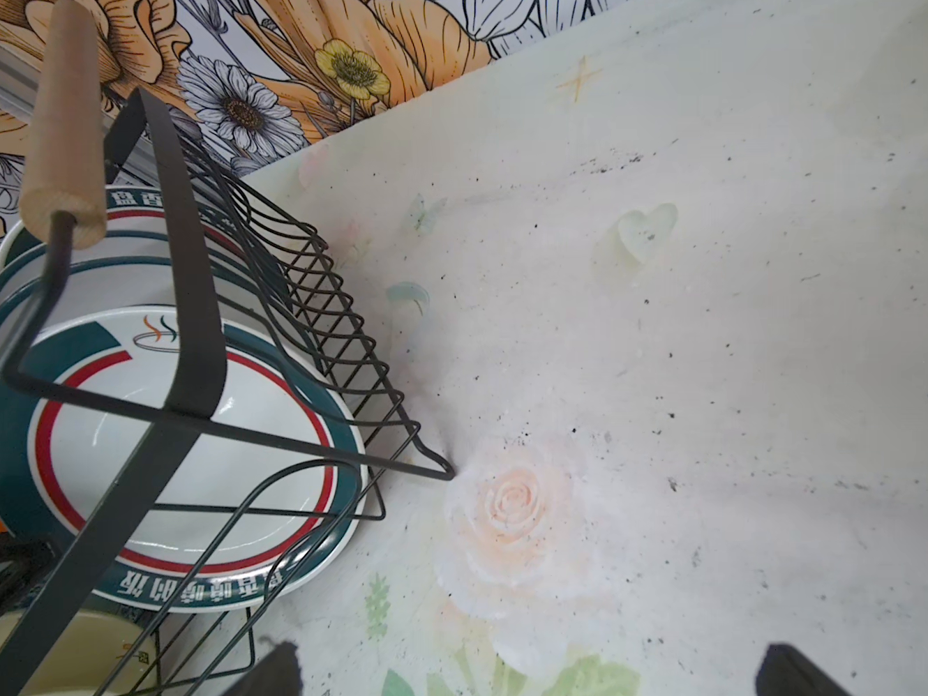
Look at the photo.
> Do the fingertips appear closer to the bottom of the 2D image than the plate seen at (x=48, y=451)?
yes
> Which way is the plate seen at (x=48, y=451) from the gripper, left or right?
left
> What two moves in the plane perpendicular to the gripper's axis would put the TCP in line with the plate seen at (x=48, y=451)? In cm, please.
left 24.8, then down 4.2
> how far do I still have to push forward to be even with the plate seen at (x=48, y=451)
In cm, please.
14.9
